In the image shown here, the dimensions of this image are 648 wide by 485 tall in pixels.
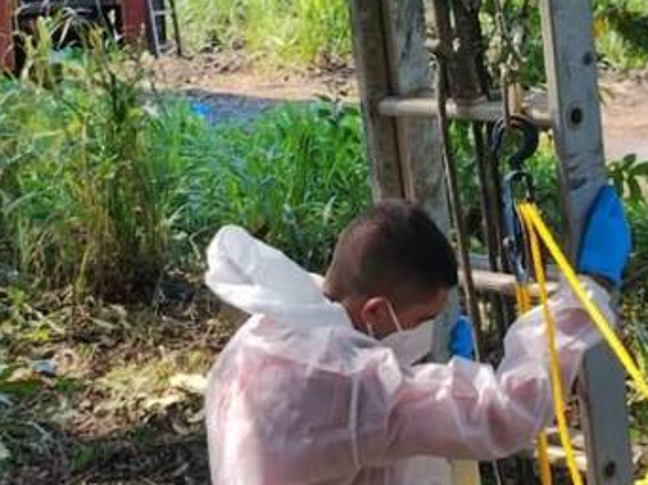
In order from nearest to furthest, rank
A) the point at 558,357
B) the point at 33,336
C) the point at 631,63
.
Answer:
the point at 558,357, the point at 33,336, the point at 631,63

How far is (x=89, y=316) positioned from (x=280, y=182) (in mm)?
1057

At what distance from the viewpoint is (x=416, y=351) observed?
3044 mm

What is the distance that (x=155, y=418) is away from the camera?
5400mm

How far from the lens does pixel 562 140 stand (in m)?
2.98

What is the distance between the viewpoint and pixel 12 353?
5902mm

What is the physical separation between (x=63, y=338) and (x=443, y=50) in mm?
3008

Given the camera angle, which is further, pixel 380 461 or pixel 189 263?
pixel 189 263

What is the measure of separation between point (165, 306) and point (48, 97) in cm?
97

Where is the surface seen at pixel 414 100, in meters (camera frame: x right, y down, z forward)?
(0.16, -0.25, 3.44)

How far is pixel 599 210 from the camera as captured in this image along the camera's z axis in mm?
2995

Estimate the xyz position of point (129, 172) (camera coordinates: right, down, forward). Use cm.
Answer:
(-63, -23, 633)

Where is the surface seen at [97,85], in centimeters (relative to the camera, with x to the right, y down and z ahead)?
(-76, -52, 648)

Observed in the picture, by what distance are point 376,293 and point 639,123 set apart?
25.3ft

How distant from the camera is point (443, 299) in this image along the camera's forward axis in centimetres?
299

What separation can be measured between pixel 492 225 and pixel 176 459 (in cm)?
207

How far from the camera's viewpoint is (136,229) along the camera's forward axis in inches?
250

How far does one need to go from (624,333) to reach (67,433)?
62.2 inches

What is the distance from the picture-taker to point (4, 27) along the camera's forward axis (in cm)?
1054

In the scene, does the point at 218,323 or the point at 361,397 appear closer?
the point at 361,397

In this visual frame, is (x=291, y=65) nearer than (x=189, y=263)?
No

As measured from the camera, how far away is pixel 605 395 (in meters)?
3.14

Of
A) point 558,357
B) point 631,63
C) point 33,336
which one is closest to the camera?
point 558,357
